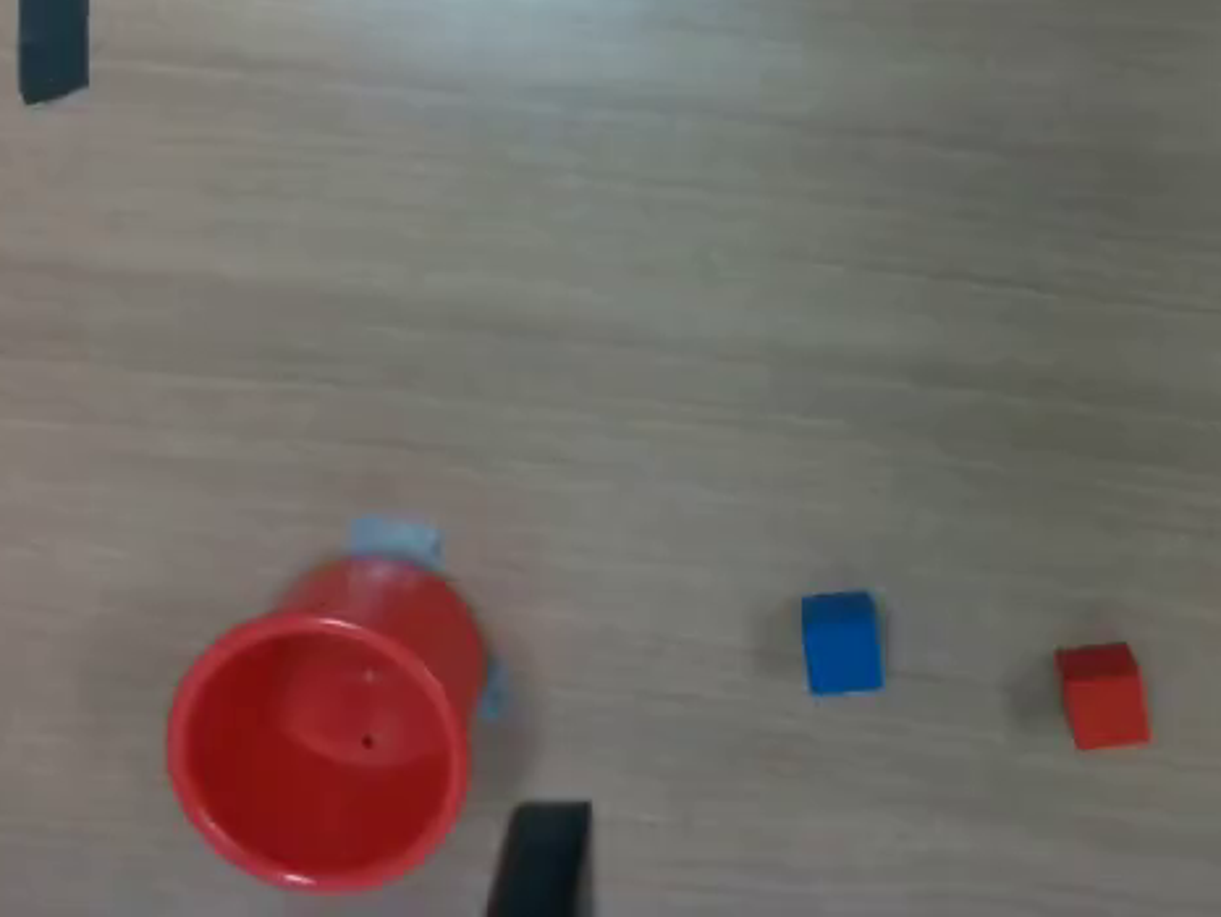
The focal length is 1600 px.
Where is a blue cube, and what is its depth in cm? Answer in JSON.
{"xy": [842, 622], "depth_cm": 54.0}
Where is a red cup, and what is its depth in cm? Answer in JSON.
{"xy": [318, 721], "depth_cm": 57.5}
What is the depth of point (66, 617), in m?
0.58
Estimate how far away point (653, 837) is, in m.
0.59
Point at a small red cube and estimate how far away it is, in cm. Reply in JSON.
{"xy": [1099, 674], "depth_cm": 54.1}
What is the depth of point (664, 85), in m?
0.53
